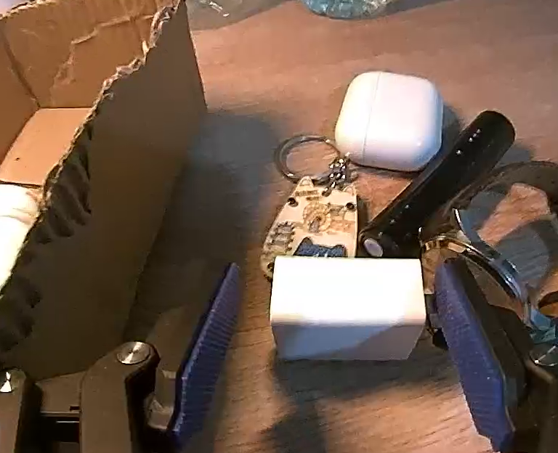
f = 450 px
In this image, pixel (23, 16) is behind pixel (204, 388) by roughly 9.3 centimetres.
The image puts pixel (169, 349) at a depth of 8.4 centimetres.
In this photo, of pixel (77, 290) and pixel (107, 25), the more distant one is pixel (107, 25).
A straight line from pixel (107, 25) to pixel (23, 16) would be 5.2 centimetres long.
